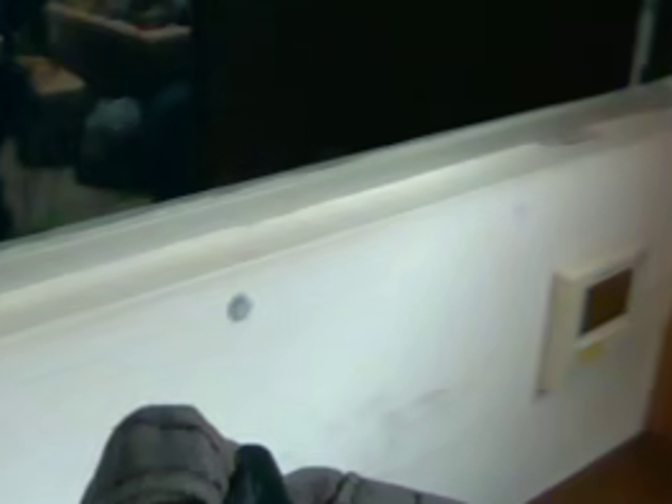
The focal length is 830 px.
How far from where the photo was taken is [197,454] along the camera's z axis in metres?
0.09

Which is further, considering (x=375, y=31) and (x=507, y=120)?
(x=507, y=120)

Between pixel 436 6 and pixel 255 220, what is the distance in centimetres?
22.7

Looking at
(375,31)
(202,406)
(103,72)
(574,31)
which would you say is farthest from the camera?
(574,31)

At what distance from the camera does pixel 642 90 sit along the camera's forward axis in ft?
2.79

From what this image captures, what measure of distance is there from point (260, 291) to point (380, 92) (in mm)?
185

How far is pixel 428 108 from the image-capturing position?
66.4 cm

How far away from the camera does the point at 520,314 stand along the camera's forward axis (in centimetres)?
75.3

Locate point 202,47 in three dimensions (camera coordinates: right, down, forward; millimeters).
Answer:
(-85, -129, 510)

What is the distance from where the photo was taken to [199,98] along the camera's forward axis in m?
0.52

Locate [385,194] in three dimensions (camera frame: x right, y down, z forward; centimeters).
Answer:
(3.4, -4.2, 60.7)

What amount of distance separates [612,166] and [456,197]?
0.674ft

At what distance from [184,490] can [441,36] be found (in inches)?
23.74

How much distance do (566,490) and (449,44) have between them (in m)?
0.50

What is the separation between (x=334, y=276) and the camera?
1.914 feet

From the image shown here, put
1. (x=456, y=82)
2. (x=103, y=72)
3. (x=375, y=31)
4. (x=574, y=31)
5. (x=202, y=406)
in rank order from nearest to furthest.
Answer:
(x=103, y=72), (x=202, y=406), (x=375, y=31), (x=456, y=82), (x=574, y=31)

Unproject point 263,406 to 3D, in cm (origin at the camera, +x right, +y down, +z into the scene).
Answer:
(-5.2, 10.6, 57.8)

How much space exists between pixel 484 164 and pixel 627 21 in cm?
24.7

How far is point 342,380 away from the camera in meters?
0.62

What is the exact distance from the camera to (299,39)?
1.828 ft

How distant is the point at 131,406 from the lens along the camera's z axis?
50.2 centimetres

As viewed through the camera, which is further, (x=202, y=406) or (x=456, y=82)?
(x=456, y=82)

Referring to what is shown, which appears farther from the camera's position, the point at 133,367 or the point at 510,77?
the point at 510,77
